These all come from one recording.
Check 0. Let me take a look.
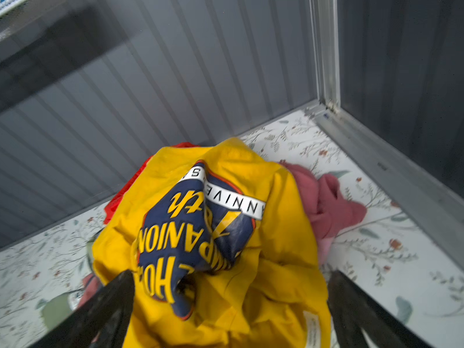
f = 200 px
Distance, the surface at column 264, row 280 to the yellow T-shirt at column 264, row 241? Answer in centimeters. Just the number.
3.8
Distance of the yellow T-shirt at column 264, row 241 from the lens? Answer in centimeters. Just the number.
22.8
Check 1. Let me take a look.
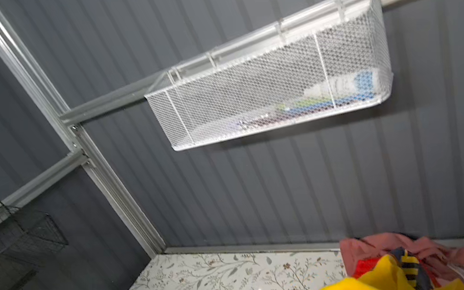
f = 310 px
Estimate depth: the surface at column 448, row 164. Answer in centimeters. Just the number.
49.6
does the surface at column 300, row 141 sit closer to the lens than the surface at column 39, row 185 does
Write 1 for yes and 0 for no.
1
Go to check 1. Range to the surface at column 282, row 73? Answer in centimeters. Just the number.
45.3
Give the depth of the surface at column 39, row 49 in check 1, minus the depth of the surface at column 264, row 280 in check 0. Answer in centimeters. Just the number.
62.1
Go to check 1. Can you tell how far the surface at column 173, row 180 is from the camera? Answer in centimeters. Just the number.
85.9
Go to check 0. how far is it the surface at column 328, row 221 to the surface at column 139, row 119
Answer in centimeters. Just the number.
44.9
